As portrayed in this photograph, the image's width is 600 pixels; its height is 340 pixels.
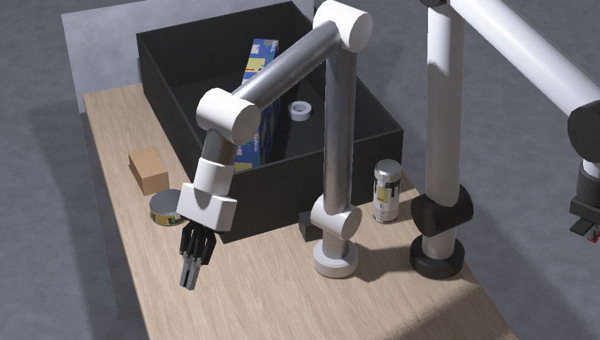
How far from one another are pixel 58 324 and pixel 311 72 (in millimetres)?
1243

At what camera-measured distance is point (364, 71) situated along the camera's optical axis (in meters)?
4.126

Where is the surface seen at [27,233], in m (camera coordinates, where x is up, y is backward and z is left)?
(-0.221, -3.327, 0.949)

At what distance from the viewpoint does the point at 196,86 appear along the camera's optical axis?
2.388 meters

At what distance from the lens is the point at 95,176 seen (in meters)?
2.652

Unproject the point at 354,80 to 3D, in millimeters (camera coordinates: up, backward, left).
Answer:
(152, -1614, -93)

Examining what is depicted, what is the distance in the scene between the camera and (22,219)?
338.4 cm

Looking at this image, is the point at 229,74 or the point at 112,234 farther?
the point at 112,234

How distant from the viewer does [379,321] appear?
1.764 metres

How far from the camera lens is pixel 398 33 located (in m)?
4.372

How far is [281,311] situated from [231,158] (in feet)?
1.458

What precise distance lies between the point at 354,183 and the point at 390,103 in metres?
1.987

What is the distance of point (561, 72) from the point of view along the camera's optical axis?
1353 millimetres

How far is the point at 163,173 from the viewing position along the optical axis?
204.2cm

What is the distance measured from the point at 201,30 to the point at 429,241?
0.845 m

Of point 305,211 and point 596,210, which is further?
point 305,211

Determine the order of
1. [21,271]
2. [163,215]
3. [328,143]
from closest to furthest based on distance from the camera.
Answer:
[328,143]
[163,215]
[21,271]
